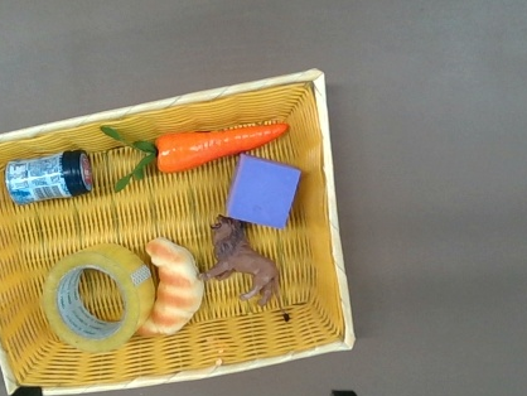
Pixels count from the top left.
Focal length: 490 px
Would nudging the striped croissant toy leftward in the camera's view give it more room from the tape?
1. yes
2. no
2
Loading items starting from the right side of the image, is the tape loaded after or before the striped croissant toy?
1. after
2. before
1
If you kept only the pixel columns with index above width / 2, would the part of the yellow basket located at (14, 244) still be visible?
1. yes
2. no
2
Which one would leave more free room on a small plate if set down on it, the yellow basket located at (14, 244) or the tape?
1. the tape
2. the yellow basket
1
